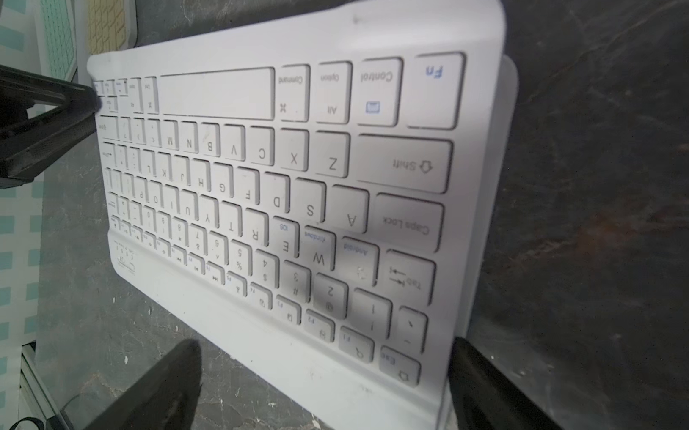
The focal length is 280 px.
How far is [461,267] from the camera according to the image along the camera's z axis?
0.285ft

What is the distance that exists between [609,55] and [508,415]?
109 mm

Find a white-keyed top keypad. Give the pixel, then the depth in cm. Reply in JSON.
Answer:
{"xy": [275, 164], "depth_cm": 11.6}

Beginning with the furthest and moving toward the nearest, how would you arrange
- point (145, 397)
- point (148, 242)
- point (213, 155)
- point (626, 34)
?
point (148, 242) > point (213, 155) > point (626, 34) > point (145, 397)

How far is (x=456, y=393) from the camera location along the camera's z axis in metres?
0.09

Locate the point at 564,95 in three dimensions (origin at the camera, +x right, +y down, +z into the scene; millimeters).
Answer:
(77, -40, 105)

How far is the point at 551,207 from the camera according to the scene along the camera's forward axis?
0.11 metres

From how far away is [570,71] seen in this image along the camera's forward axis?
0.10 meters

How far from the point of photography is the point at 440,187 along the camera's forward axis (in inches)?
3.36

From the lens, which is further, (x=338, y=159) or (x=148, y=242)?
(x=148, y=242)

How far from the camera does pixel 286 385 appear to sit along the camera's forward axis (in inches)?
5.38

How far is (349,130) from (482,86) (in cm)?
4.0

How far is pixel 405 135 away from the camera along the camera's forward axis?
87mm

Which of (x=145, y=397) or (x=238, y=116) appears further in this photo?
(x=238, y=116)

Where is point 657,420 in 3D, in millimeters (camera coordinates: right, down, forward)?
(95, 58, 97)

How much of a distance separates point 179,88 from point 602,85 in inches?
7.04

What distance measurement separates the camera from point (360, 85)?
9.1cm

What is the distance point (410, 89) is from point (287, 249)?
75 millimetres
